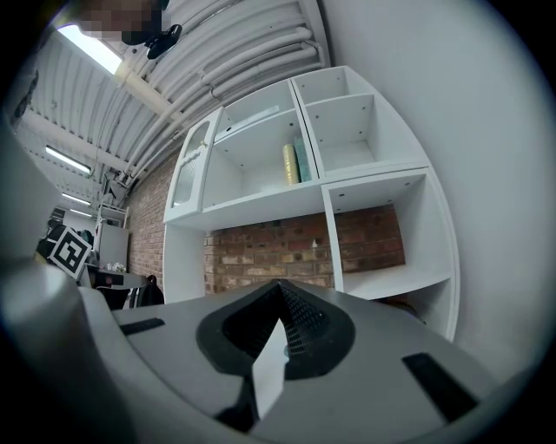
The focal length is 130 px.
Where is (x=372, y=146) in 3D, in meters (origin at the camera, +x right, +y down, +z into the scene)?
(0.423, -0.314, 0.478)

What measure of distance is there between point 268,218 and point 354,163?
459 mm

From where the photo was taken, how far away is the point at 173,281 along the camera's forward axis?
1.650 feet

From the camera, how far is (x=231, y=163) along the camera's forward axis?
65.1cm

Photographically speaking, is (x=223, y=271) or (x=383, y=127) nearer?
(x=383, y=127)

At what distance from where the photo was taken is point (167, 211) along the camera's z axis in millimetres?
533

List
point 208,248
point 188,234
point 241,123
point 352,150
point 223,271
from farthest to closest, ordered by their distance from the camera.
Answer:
point 208,248 → point 223,271 → point 188,234 → point 352,150 → point 241,123

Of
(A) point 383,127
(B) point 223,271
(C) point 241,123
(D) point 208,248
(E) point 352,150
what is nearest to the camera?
(A) point 383,127

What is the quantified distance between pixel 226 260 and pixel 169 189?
1.683 feet

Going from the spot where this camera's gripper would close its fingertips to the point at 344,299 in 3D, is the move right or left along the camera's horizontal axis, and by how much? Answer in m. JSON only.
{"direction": "right", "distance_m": 0.048}

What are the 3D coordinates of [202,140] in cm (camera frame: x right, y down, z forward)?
(-40.2, -40.7, 58.6)

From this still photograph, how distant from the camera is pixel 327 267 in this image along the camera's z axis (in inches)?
21.22

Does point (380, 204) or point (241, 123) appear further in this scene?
point (241, 123)

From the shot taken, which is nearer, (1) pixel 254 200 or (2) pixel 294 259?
(1) pixel 254 200

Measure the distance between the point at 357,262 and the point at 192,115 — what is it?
6.524 feet

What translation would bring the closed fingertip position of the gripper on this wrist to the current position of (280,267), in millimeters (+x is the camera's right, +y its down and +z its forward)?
(16, 196, 507)

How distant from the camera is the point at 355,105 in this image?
362 millimetres

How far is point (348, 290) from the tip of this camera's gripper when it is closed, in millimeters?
246

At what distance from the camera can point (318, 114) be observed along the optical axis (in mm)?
420

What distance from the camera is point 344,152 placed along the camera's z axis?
0.557m

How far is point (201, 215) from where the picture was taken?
469mm

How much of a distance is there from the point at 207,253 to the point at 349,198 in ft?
2.862

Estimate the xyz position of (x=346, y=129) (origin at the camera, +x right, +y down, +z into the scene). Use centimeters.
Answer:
(29.8, -38.2, 47.8)

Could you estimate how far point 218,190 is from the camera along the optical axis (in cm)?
54.0

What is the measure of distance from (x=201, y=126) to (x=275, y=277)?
3.222 feet

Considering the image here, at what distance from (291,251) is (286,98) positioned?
0.822 meters

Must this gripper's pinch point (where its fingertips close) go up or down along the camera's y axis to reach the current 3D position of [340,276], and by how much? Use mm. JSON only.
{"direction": "down", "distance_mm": 69}
